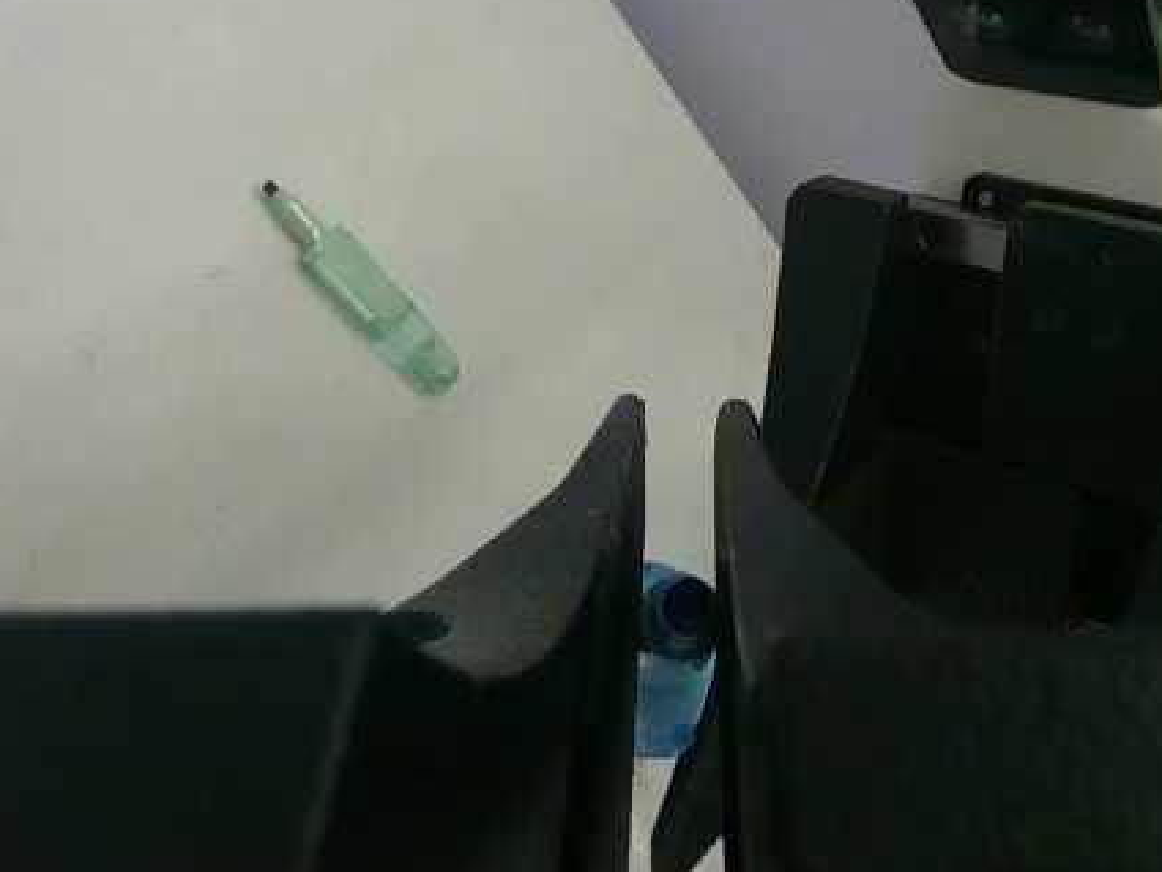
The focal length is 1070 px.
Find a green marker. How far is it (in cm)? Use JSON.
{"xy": [332, 258], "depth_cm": 44.6}
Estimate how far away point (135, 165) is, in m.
0.41
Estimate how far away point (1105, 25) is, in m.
0.16
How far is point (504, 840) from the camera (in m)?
0.06
